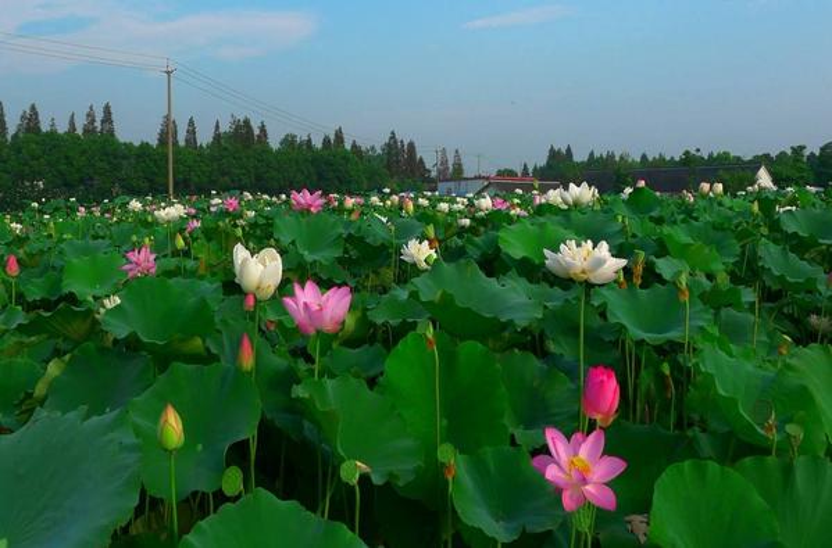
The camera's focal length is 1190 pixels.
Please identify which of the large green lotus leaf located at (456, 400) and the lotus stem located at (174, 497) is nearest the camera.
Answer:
For the large green lotus leaf located at (456, 400) versus the lotus stem located at (174, 497), closer to the camera is the lotus stem.
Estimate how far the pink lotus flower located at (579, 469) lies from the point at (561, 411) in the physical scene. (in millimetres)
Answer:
A straight line from the point at (561, 411) to the pink lotus flower located at (579, 469) would be 789 mm long.
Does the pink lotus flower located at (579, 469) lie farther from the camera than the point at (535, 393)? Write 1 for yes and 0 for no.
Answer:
0
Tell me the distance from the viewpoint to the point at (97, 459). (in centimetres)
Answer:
The camera sees the point at (97, 459) at a depth of 266.1 cm.
